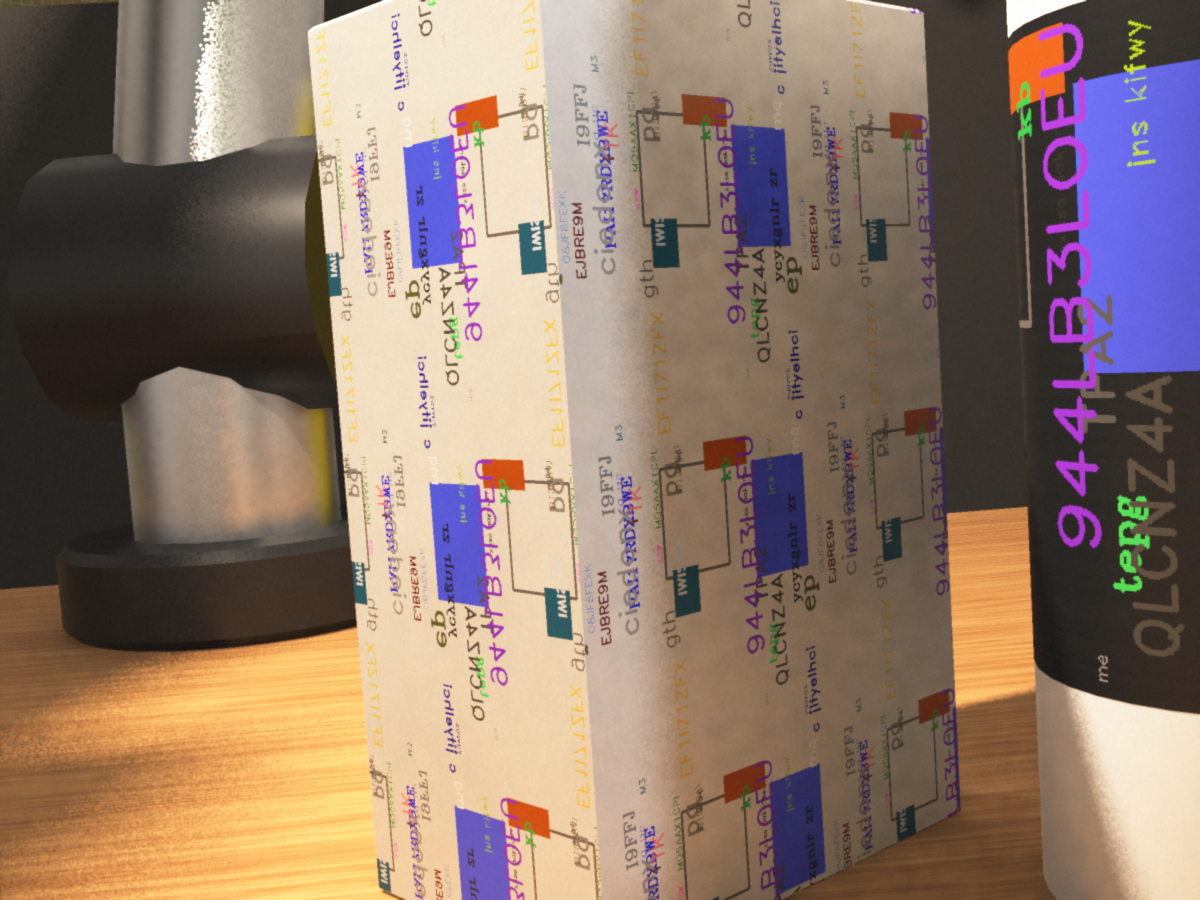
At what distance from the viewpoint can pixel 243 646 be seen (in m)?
0.511

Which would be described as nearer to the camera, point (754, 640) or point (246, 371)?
point (754, 640)

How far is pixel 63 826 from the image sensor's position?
326mm

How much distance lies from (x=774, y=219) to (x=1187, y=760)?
4.38 inches

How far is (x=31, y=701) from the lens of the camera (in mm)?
449

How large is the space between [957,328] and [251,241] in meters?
0.616

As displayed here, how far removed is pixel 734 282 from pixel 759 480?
0.035 m

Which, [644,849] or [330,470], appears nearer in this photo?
[644,849]

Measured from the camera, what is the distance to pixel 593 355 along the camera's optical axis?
22.3cm

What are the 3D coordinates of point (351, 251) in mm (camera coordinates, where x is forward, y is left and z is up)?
(258, 45, 36)

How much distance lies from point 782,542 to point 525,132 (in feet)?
0.283

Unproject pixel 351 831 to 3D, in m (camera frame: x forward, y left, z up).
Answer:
(0.310, 0.054, -0.083)

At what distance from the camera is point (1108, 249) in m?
0.221

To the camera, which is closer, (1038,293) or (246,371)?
(1038,293)

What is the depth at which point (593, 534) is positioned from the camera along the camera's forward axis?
224 mm

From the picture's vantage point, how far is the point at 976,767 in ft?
1.063

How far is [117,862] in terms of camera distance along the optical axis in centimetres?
30.0
